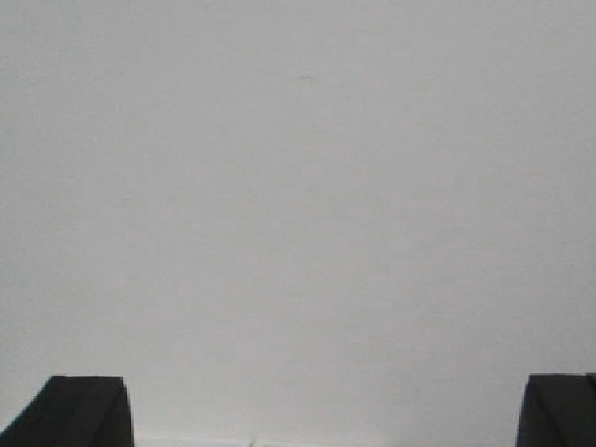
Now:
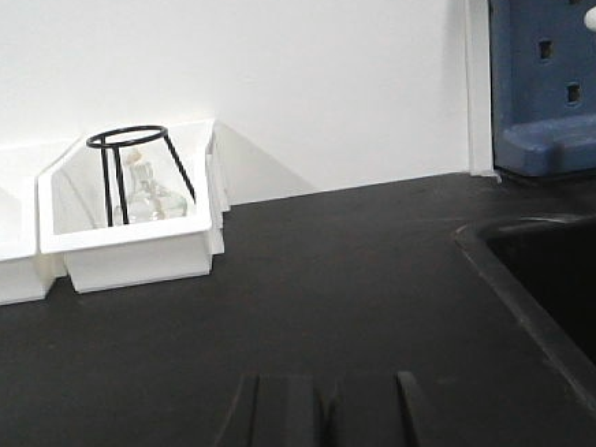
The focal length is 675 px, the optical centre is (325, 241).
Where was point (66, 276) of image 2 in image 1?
out of view
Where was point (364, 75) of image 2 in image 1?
hidden
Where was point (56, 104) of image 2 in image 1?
[236, 407]
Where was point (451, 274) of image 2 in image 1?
out of view
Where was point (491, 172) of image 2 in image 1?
out of view
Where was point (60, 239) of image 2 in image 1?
out of view
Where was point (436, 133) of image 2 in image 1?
out of view
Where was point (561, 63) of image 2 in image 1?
out of view
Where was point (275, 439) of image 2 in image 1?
on the gripper
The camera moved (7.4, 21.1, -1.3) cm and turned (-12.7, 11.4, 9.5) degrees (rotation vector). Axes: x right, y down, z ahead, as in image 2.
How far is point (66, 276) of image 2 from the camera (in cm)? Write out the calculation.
Match in image 1: out of view, so can't triangulate
Depth by eye ≈ 71.0 cm
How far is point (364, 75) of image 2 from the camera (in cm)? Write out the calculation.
Match in image 1: hidden, so can't triangulate
Depth by eye ≈ 83.6 cm
